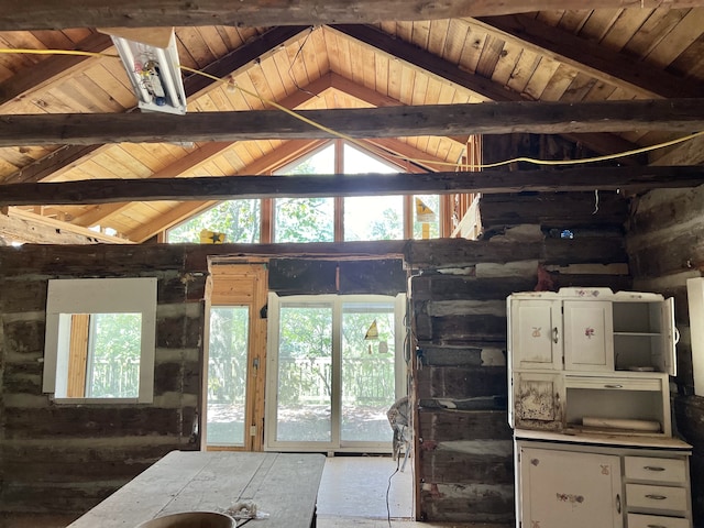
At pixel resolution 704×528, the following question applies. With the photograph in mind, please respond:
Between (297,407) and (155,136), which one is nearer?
(155,136)

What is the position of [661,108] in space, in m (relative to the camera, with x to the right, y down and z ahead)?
(1.67, -0.84, 2.66)

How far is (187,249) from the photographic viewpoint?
4469mm

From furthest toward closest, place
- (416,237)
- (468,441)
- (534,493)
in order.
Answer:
(416,237) → (468,441) → (534,493)

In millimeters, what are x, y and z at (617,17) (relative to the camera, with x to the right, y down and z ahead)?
(1530, -1423, 2842)

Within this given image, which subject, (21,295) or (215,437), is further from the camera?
(215,437)

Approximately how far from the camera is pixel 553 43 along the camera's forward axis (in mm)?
3125

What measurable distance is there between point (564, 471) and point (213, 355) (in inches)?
187

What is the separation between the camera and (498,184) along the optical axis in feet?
11.9

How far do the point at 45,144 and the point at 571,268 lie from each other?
12.8 feet

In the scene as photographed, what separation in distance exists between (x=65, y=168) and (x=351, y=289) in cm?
361

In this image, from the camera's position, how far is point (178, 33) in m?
3.59

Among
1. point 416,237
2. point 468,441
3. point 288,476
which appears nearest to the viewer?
point 288,476

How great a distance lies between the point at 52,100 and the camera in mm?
3766

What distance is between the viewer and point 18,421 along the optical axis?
434 centimetres

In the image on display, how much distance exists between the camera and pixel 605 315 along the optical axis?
3.59 m

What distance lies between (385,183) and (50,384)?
3395mm

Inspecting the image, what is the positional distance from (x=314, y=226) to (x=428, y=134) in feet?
12.1

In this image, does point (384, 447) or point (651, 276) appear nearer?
point (651, 276)

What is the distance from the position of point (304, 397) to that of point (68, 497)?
9.81 feet

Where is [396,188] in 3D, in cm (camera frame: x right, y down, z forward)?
(34, -57, 372)

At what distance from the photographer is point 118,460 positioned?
168 inches

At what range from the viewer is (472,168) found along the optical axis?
14.8 feet
